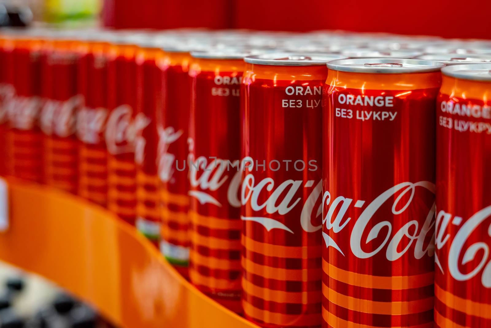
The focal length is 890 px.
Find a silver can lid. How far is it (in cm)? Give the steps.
Location: (384, 66)
Opposite edges: (327, 64), (443, 66)
Apparent size = sqrt((443 - 327)**2 + (66 - 64)**2) = 116 px
Physical size ~ 5.5 cm
Depth = focal length * physical size / apparent size = 890 * 5.5 / 116 = 42.2 cm
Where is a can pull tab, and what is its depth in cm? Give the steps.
Location: (385, 65)
Opposite edges: (365, 65), (402, 65)
Apparent size = 402 - 365 = 37 px
Physical size ~ 1.8 cm
Depth = focal length * physical size / apparent size = 890 * 1.8 / 37 = 43.3 cm
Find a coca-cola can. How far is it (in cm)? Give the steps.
Location: (216, 176)
Opposite edges: (216, 50), (218, 302)
Apparent size = sqrt((218 - 216)**2 + (302 - 50)**2) = 252 px
Physical size ~ 14.2 cm
Depth = focal length * physical size / apparent size = 890 * 14.2 / 252 = 50.2 cm
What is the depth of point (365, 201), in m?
0.407
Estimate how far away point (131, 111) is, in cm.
64.8
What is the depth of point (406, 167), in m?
0.401
